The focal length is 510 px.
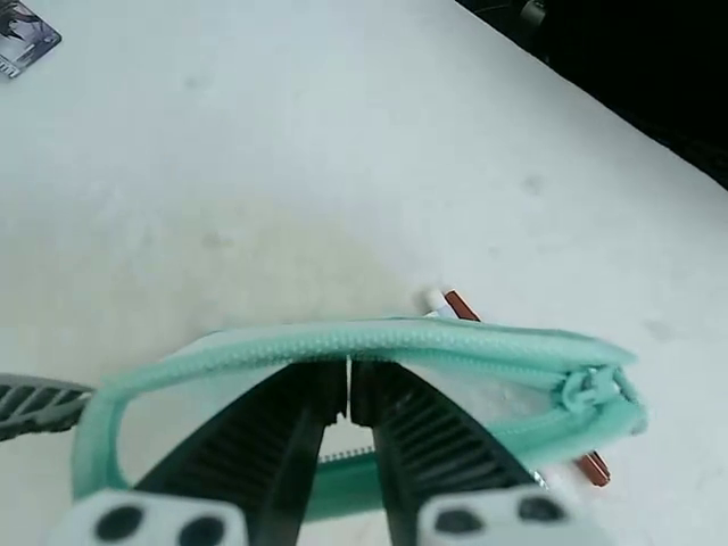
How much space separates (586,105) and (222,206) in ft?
0.96

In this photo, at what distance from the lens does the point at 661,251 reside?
1.215 feet

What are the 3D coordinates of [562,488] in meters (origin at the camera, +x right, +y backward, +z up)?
(0.110, -0.304, -0.127)

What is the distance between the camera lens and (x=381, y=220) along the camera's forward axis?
13.86 inches

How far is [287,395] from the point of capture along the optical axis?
114mm

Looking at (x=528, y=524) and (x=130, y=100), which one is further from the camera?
(x=130, y=100)

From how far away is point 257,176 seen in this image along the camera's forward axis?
0.35 m

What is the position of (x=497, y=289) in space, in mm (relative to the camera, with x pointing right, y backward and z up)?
(82, -344, -11)

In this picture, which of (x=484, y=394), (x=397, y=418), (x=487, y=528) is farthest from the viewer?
(x=484, y=394)

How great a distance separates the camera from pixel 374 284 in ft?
1.09

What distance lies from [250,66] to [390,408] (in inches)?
13.56

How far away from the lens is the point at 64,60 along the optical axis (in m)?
0.37

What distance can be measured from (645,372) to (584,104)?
0.21 m

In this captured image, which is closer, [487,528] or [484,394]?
[487,528]

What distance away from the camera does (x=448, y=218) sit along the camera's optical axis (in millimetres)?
359

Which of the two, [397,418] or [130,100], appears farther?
[130,100]

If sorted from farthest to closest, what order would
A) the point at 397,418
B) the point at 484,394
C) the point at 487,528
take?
the point at 484,394 → the point at 397,418 → the point at 487,528

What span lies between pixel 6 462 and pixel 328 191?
24.1 centimetres

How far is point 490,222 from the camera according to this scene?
0.36 metres

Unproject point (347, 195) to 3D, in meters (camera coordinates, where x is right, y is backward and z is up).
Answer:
(-0.020, -0.356, 0.054)

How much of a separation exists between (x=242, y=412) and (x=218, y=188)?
267 mm

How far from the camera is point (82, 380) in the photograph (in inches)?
11.40

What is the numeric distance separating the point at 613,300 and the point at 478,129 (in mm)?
159
